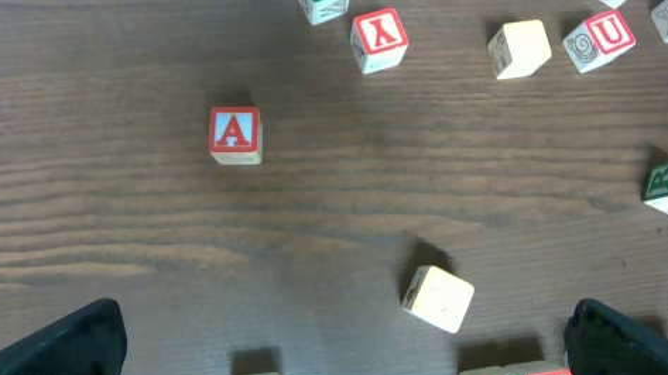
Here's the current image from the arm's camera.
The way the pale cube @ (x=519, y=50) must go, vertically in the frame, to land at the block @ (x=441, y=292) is down.
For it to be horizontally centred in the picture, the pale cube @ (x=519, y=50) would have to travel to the left.
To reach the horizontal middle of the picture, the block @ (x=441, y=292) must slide left.
